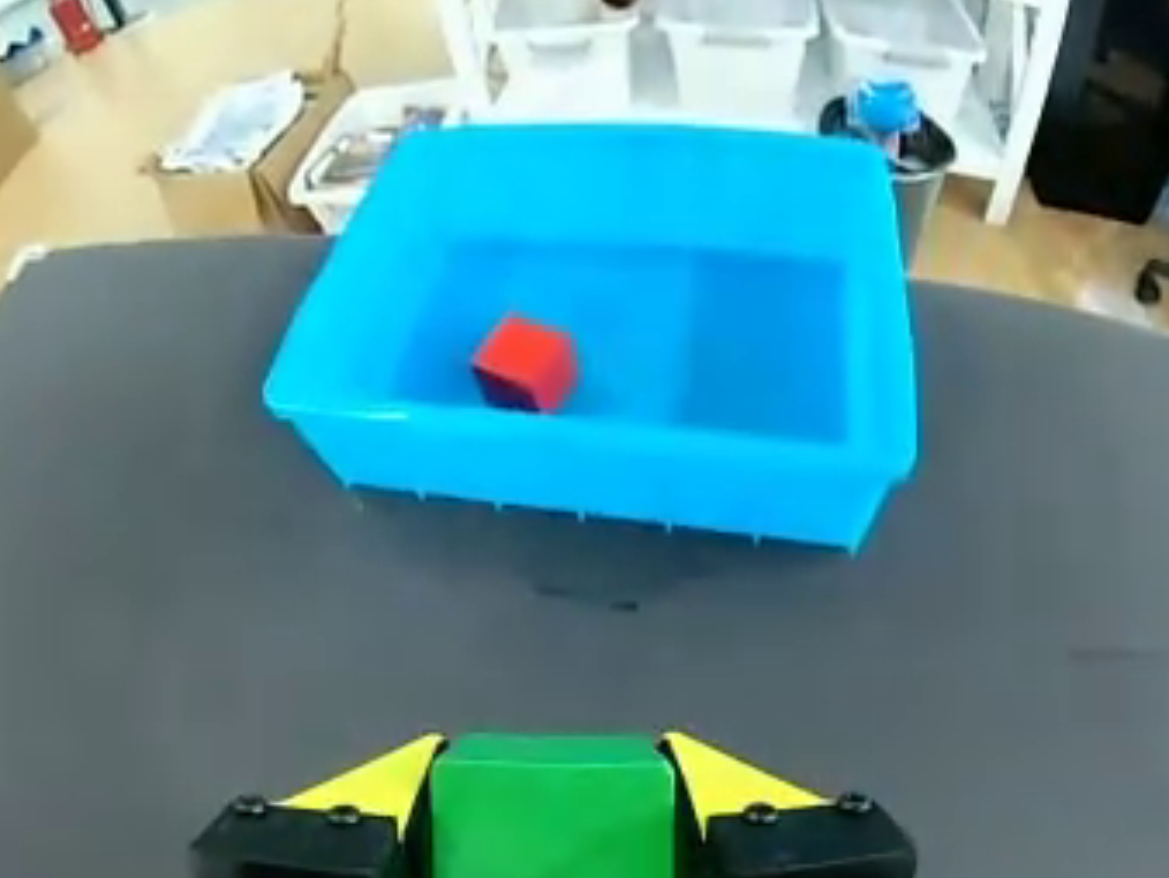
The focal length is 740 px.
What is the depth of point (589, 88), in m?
1.304
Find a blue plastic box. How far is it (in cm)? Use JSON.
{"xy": [714, 264], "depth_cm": 33.8}
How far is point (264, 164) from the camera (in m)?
1.296
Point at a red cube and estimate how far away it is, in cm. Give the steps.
Pixel: (530, 368)
Edge pixels: (475, 362), (575, 362)
Size in the image = 575 - 475 = 100 px
True size ~ 4.1 cm
Depth = focal length * true size / size in the image = 740 * 4.1 / 100 = 30.3 cm
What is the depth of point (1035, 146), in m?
1.296
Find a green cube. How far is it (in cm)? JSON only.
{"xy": [551, 824], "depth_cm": 9.0}
